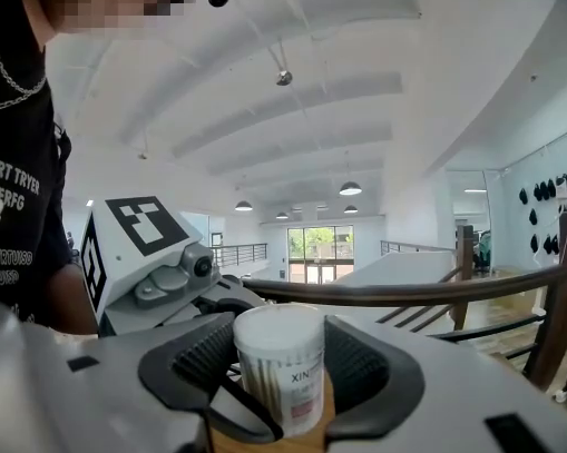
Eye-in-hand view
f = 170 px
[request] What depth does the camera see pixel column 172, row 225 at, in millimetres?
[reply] Around 126 mm.
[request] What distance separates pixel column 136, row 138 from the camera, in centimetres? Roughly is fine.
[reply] Around 284 cm.
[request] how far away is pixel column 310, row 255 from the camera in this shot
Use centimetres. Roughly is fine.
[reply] Around 632 cm.
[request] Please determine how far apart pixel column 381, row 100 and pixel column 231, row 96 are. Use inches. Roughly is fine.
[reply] Around 108 in.
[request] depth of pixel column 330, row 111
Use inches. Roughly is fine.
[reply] Around 116 in.
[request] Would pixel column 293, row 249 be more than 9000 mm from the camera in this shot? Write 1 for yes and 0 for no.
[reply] 0
